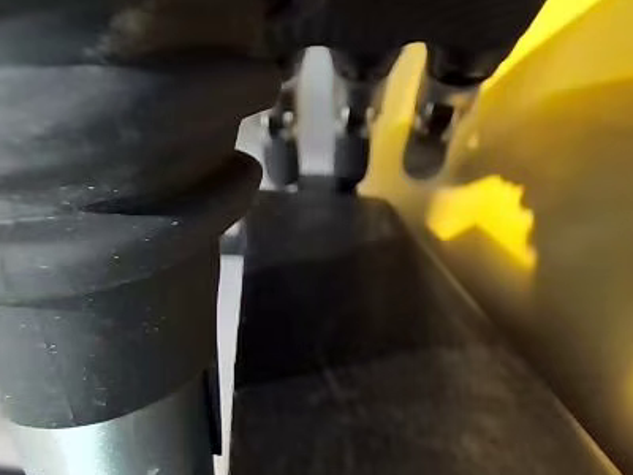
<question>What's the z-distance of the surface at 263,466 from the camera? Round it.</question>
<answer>The surface at 263,466 appears at a camera distance of 4 inches.</answer>
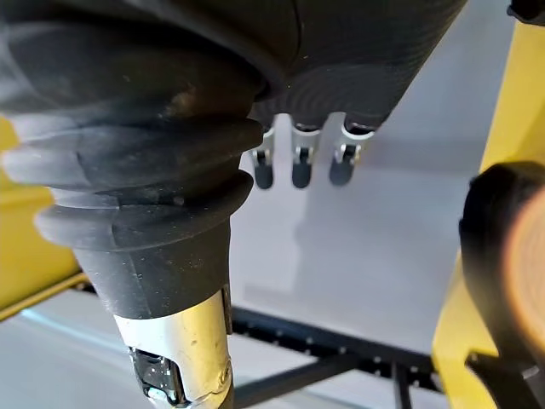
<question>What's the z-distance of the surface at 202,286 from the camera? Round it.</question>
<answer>The surface at 202,286 appears at a camera distance of 3 inches.</answer>
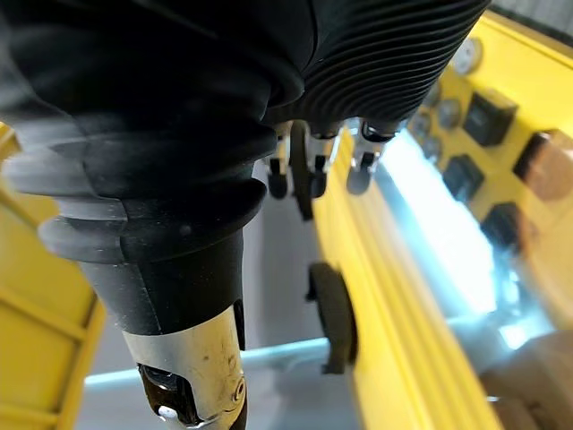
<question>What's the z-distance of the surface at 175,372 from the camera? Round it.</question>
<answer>The surface at 175,372 appears at a camera distance of 4 inches.</answer>
